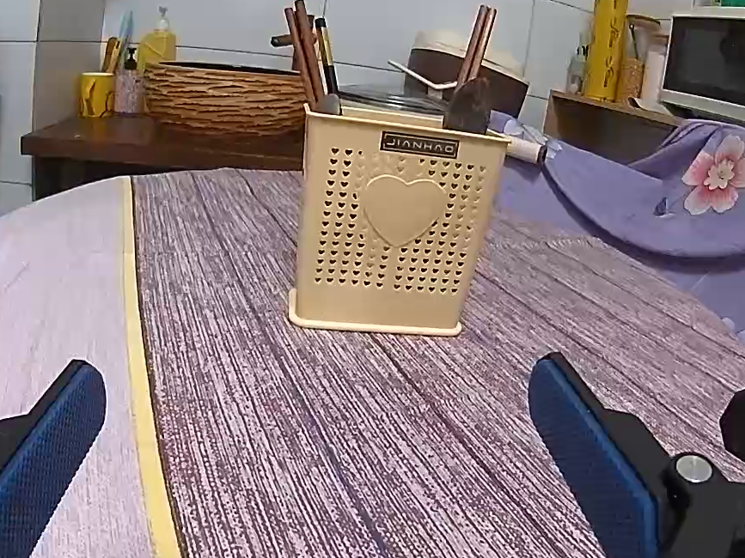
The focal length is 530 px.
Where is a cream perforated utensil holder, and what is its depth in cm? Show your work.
Pixel: (397, 216)
Edge pixels: (301, 213), (484, 230)
Apparent size = sqrt((484 - 301)^2 + (230 - 213)^2) = 184 px
True size ≈ 13.0 cm
Depth = focal length * true size / apparent size = 530 * 13.0 / 184 = 37.4 cm
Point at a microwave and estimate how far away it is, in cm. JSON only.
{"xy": [741, 62], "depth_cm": 78.8}
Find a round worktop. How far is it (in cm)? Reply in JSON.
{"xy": [363, 491], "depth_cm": 22.7}
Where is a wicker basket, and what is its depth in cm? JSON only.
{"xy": [225, 96], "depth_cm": 94.9}
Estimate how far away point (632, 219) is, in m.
0.824
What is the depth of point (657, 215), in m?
0.824
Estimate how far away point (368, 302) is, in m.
0.379
